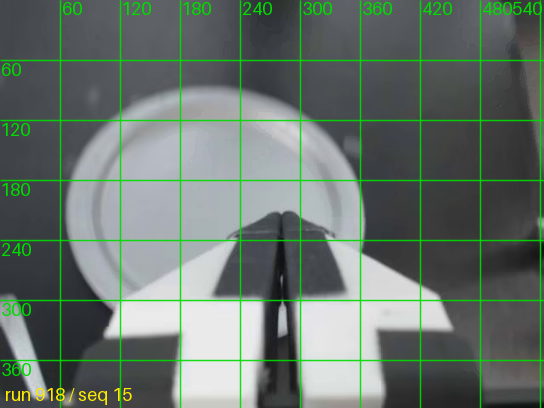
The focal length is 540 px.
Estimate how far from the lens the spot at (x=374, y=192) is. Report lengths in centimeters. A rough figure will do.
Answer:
~54 cm
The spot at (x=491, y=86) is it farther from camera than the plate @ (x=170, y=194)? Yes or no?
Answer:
Yes
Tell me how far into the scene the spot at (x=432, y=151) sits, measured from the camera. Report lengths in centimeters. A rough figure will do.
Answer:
~58 cm
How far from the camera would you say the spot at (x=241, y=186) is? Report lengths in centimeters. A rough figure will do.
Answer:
~50 cm
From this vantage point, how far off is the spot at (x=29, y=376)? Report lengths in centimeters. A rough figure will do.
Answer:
~39 cm
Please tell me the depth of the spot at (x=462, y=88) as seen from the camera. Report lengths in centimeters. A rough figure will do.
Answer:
~63 cm
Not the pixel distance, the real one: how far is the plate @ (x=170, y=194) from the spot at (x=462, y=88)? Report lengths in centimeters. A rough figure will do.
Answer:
~36 cm
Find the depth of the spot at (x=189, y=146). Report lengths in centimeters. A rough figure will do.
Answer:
~52 cm
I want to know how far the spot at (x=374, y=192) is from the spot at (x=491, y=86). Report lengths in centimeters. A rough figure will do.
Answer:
~23 cm
